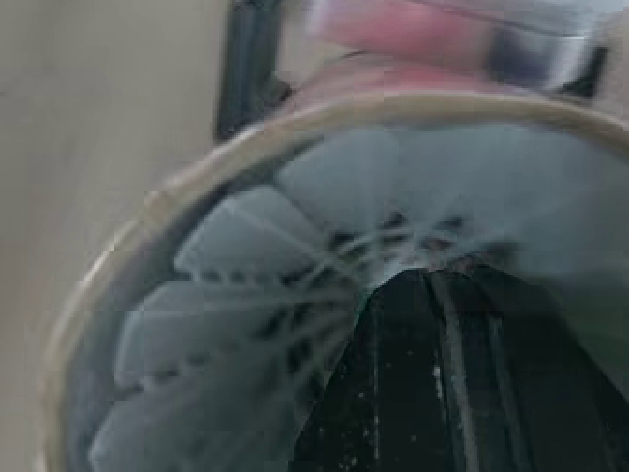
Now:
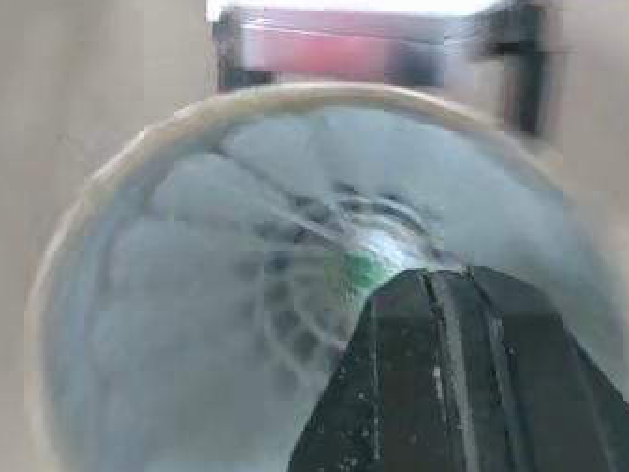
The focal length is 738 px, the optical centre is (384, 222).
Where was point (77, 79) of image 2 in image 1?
[27, 7]
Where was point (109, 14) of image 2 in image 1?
out of view
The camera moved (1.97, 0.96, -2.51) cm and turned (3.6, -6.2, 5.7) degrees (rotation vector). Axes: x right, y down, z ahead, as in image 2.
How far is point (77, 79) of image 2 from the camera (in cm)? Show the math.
Same point in image 1: (27, 7)
Lens distortion: small
Without the rotation = (27, 7) rotated by (-3.6, 6.2, -5.7) degrees = (109, 95)
Disparity in x = 109 − 77 = 32 px
Pixels from centre = 109 − 384 = -275 px
Depth = (focal length × move right − pixels from centre × move ahead) / disparity = (738 × 1.97 − (-275) × (-2.51)) / 32 = (1453.86 − 690.25) / 32 = 763.61 / 32 = 23.9 cm
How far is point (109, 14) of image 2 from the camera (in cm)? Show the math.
Same point in image 1: out of view, so can't triangulate
Estimated depth ≈ 25.3 cm
